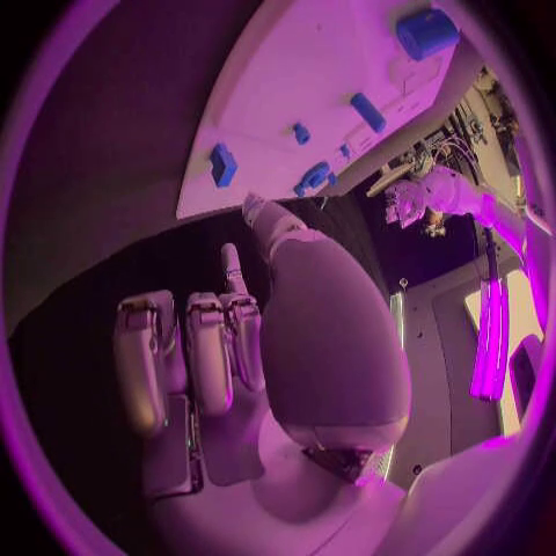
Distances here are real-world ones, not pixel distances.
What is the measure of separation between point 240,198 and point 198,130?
133 mm

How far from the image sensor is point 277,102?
88 millimetres

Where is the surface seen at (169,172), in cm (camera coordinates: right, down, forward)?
(-9.3, -7.6, 10.9)

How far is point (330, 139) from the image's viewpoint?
18.5 cm

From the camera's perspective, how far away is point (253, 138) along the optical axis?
11.7 centimetres

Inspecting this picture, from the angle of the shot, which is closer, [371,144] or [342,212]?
[371,144]

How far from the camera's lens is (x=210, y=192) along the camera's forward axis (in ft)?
0.53

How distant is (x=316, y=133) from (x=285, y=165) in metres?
0.06

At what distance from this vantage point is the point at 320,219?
1165mm

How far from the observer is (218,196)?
0.18 meters

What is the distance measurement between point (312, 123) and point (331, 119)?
33mm

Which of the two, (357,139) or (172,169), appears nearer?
(172,169)

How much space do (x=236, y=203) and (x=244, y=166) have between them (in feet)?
0.26

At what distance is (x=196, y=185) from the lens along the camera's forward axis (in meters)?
0.14

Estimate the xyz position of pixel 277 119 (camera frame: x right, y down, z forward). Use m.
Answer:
(0.003, -0.107, 0.106)

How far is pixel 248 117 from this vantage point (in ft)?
0.30

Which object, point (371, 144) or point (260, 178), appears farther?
point (371, 144)
